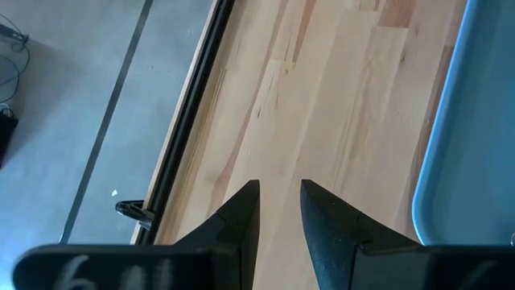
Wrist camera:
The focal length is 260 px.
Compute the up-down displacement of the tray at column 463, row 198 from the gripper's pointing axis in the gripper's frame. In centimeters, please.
In tool coordinates, the vertical delta from the gripper's pointing axis to the tray is 9.5 cm down.
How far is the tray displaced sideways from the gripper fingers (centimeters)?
Laterally, the tray lies away from the gripper tips by 21.6 cm right.
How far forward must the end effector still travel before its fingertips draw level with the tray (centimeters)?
The approach depth from the fingertips to the tray is about 15.3 cm.
